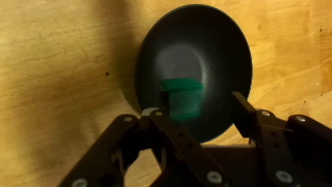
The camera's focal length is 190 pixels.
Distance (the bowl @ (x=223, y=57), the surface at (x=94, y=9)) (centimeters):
20.7
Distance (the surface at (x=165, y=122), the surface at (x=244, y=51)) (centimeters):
22.8
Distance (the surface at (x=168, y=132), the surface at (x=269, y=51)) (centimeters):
39.5
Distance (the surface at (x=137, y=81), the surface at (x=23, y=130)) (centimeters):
16.2
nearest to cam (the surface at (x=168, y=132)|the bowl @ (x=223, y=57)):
surface at (x=168, y=132)
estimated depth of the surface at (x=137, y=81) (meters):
0.261
